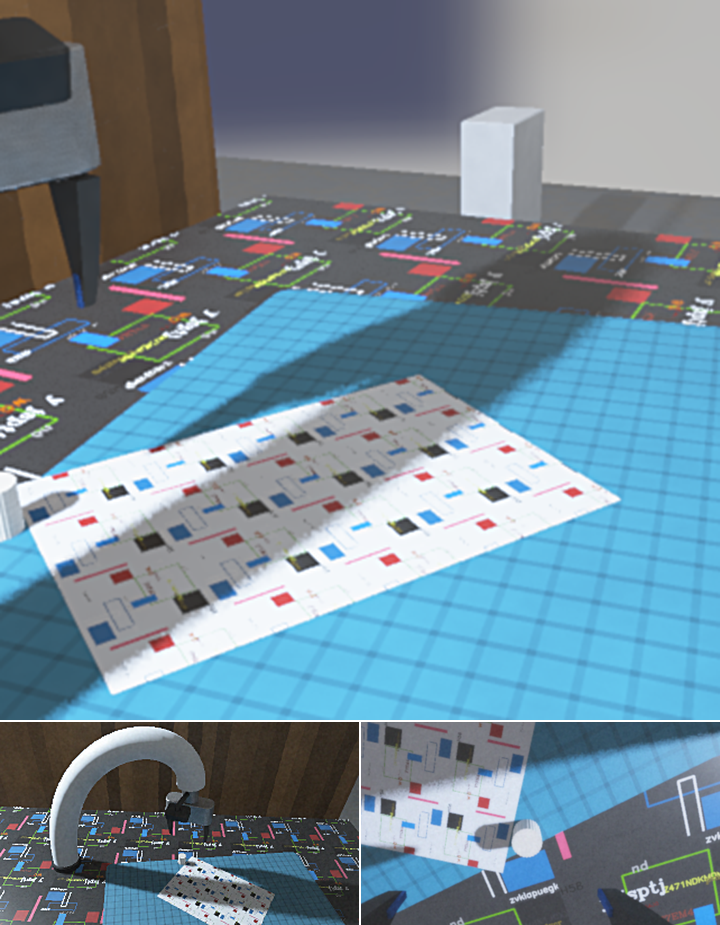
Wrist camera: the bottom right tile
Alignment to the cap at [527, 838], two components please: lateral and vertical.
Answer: Shift it 1.6 centimeters to the right and 0.1 centimeters up.
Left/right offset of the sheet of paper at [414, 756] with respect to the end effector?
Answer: About 8.1 centimeters to the left, I think.
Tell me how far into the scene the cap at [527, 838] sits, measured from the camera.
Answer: 22.5 centimeters, roughly.
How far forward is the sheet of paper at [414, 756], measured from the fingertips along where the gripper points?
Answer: Around 11.6 centimeters forward.
